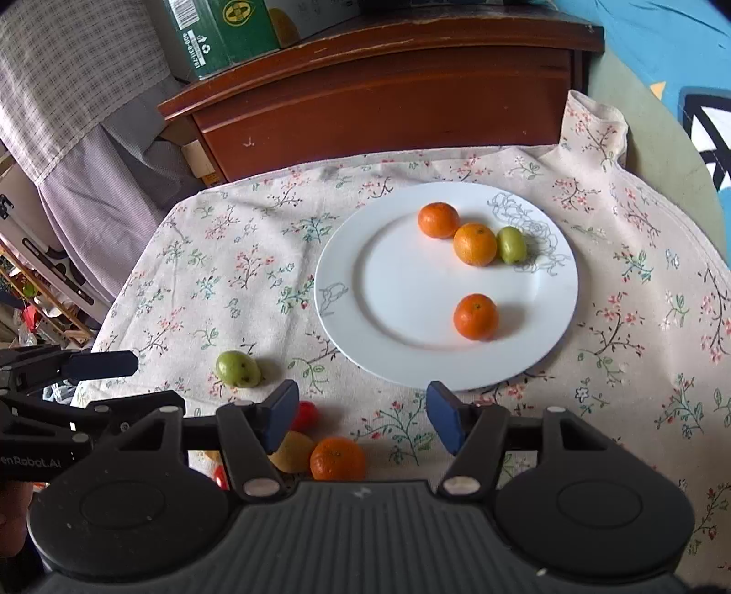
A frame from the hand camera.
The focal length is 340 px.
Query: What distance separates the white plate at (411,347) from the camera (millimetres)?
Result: The camera is 224 millimetres from the white plate at (411,347).
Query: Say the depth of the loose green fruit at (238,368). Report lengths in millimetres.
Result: 233 millimetres or so.
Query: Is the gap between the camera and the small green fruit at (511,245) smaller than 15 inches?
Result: yes
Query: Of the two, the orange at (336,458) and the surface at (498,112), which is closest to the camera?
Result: The nearer one is the orange at (336,458).
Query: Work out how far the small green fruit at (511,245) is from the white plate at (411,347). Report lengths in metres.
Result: Best guess: 0.107 metres.
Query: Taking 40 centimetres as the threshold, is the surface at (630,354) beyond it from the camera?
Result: no
